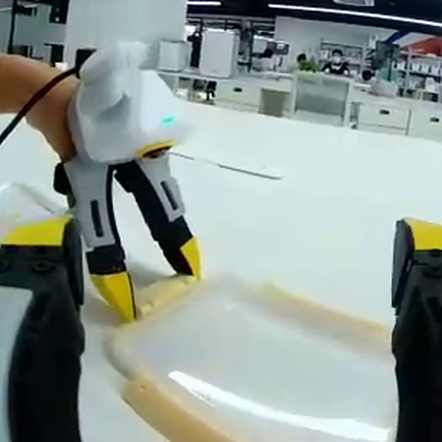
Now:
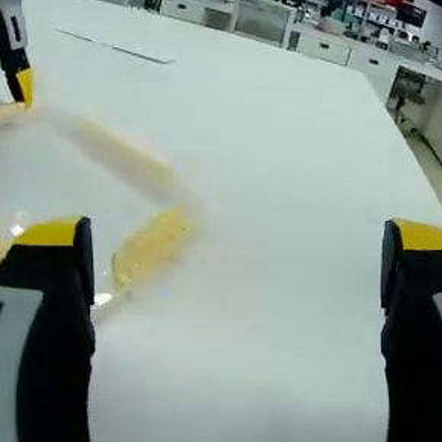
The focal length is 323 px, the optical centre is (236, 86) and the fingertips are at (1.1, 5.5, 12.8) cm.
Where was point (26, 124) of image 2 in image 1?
[200, 299]
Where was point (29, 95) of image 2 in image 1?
[197, 267]
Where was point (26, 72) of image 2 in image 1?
[190, 243]
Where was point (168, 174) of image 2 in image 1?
[381, 331]
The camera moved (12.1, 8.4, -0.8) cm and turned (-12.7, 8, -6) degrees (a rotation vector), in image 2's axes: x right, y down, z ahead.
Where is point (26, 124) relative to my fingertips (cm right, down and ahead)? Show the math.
Same point in image 1: (200, 299)
Lens distortion: too large to triangulate
Depth by eye ≈ 26.2 cm
Right of the camera ≈ -20.2 cm
Down from the camera ≈ 3.6 cm
Offset = (right, down, depth) − fingertips = (-20.2, 3.6, 26.2) − (1.1, 5.5, 12.8) = (-21.3, -1.9, 13.4) cm
Between the fingers? no
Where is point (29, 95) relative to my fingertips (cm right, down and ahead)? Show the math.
Same point in image 1: (197, 267)
Lens distortion: too large to triangulate
Depth by eye ≈ 26.7 cm
Right of the camera ≈ -20.0 cm
Down from the camera ≈ 0.8 cm
Offset = (right, down, depth) − fingertips = (-20.0, 0.8, 26.7) − (1.1, 5.5, 12.8) = (-21.1, -4.7, 13.9) cm
Between the fingers? no
